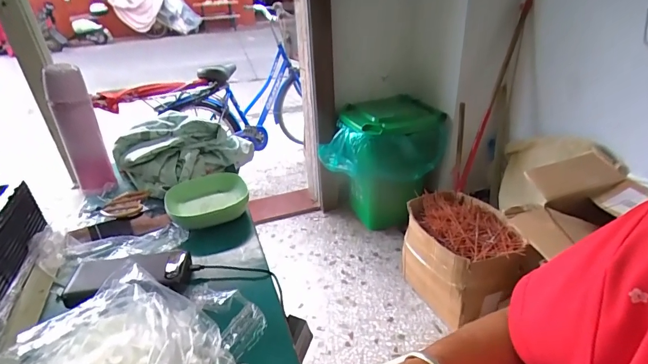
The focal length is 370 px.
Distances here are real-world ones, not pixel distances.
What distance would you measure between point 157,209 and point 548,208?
101.6 cm

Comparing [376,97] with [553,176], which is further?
[376,97]

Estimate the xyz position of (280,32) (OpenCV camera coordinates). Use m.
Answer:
(-0.254, -0.874, 2.176)

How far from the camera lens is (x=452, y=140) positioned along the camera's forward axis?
1.762 meters

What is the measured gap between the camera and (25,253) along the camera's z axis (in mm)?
571

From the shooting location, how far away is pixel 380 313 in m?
1.379

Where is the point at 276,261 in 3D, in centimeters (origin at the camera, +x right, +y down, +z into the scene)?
(-20.2, 33.9, 159.2)

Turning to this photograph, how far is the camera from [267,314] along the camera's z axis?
0.512m

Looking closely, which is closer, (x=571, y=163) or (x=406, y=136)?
(x=571, y=163)

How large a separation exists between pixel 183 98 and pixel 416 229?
49.85 inches

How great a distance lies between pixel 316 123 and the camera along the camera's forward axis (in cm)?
157.7

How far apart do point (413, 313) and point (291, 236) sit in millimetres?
675

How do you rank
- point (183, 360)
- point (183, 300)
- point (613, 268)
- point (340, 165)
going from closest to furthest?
point (613, 268) < point (183, 360) < point (183, 300) < point (340, 165)

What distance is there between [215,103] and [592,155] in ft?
5.375

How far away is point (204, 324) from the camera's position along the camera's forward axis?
429mm

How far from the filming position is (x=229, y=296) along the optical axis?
1.541 ft

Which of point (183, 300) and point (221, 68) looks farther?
point (221, 68)

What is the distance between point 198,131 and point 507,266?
1015 millimetres

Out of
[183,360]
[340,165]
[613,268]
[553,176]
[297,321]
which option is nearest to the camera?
[613,268]

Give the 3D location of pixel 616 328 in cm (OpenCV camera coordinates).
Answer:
(17.6, 8.9, 22.4)

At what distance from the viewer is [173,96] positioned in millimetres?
1781

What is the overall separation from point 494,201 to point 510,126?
14.60 inches

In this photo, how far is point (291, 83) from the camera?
239.2 centimetres
